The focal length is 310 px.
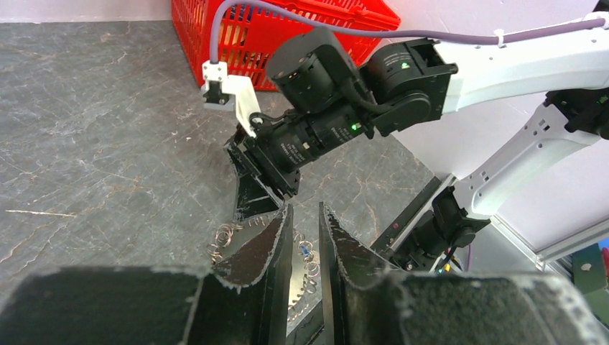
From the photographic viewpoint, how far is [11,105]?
1.466 ft

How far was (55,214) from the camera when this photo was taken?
15.08 inches

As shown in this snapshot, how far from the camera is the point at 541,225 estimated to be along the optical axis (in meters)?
0.750

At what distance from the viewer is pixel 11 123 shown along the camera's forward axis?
432 millimetres

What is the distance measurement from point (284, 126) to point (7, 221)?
0.343 m

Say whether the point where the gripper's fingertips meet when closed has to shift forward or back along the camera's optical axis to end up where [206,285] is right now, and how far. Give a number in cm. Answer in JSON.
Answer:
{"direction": "back", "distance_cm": 11.2}

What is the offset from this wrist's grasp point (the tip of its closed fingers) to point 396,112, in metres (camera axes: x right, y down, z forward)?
(0.085, -0.076, 0.145)

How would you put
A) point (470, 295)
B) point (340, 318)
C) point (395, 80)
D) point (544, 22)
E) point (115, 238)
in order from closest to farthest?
1. point (470, 295)
2. point (340, 318)
3. point (395, 80)
4. point (115, 238)
5. point (544, 22)

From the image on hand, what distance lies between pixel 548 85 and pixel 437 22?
0.496 m

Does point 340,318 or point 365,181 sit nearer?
point 340,318

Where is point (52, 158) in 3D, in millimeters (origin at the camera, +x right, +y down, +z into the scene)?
(-356, -20, 424)

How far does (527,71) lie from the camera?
0.295 metres

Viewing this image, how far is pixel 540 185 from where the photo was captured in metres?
0.716

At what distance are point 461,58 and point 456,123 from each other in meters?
0.545

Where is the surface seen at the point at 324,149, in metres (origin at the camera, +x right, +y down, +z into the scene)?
(0.016, -0.026, 0.336)

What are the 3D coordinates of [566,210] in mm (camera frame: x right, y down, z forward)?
(591, 85, 704)

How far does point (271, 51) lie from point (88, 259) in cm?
46.8

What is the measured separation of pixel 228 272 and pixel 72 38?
2.353 feet

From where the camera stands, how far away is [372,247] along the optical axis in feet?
1.869

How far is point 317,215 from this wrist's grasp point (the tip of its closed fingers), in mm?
414

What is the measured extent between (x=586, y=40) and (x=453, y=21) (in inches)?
18.73

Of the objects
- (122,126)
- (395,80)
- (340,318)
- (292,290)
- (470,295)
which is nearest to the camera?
(470,295)

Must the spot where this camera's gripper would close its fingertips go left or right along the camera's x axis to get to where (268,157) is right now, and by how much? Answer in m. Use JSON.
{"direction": "left", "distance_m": 0.043}

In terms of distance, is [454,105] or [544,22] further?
[544,22]

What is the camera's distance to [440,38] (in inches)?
12.52

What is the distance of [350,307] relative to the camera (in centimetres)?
4.9

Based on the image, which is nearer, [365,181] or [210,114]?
[210,114]
